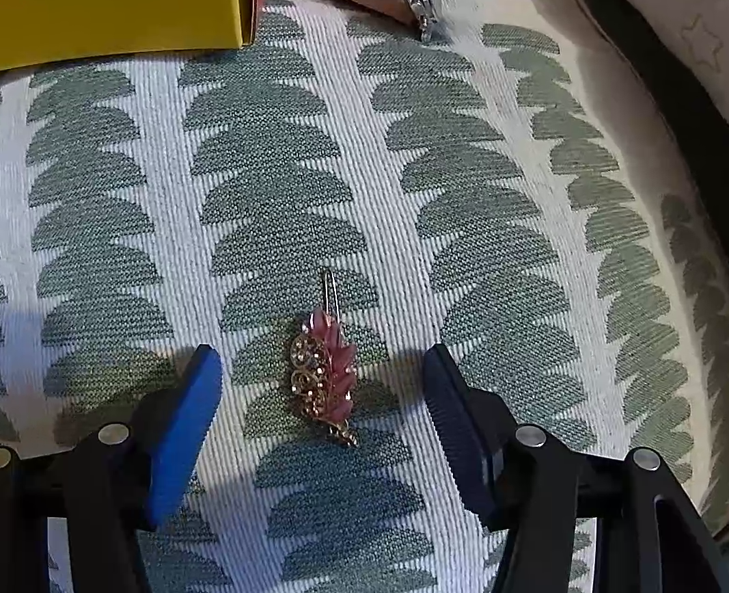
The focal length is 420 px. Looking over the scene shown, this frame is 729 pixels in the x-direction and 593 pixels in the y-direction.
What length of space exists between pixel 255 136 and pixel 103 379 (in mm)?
91

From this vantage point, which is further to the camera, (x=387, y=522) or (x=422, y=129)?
(x=422, y=129)

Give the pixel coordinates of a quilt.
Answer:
[703,12]

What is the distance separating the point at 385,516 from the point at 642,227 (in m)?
0.154

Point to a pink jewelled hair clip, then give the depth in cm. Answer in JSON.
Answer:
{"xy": [324, 366], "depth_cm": 11.4}

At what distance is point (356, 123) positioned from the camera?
0.134 metres

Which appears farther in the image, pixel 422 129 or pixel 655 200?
pixel 655 200

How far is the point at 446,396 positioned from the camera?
0.333 ft

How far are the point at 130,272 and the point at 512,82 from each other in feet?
0.534

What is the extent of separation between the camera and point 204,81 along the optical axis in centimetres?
12.2

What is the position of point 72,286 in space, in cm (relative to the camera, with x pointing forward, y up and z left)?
(11.3, 0.1, 9.3)

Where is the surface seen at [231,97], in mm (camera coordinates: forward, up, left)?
(124, 65, 43)

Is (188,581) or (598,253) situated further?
(598,253)

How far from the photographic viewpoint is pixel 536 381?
130mm

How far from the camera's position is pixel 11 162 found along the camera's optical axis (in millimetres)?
110

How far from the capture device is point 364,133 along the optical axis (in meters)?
0.134

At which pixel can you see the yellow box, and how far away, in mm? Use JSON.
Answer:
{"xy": [54, 12], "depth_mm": 86}

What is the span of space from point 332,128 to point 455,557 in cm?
14.8

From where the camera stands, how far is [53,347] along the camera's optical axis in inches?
4.30

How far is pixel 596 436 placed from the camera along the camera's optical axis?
13.0cm
